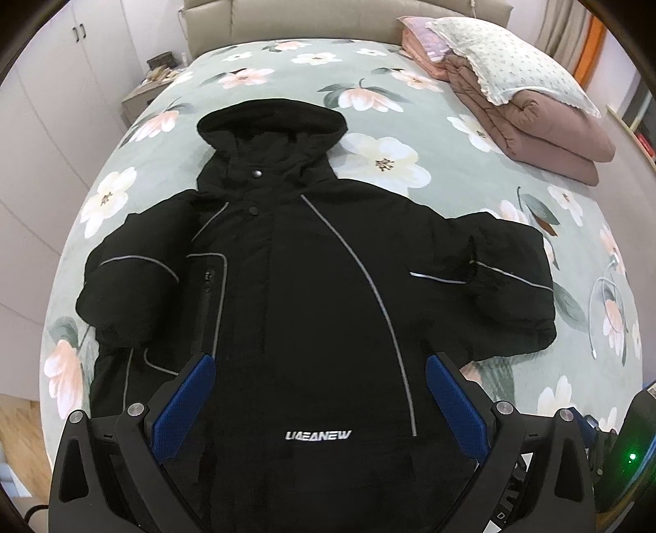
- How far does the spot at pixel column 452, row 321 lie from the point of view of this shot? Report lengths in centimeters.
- Depth: 28.5 cm.
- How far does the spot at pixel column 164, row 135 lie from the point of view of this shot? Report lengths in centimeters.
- Depth: 49.2 cm.
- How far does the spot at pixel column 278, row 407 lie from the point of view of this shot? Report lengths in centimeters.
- Depth: 25.2 cm.
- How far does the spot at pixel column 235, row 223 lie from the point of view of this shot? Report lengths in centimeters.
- Depth: 34.7 cm.
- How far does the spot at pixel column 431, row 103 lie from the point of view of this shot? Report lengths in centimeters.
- Depth: 59.0 cm.
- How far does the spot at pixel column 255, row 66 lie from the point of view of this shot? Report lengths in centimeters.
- Depth: 68.5 cm.
